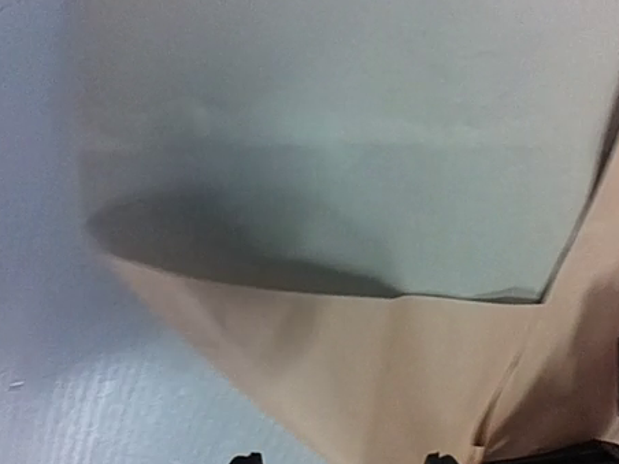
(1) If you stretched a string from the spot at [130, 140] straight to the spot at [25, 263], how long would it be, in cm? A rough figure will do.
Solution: Looks like 4 cm.
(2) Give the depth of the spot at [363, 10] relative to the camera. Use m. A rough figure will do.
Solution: The camera is 0.14 m from the spot at [363, 10].
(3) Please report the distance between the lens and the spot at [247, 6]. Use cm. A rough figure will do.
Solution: The spot at [247, 6] sits about 13 cm away.
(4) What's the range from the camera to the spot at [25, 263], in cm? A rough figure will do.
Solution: It's about 11 cm away.
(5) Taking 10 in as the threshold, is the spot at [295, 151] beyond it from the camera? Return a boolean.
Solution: false
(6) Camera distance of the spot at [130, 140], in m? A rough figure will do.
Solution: The spot at [130, 140] sits about 0.12 m away.
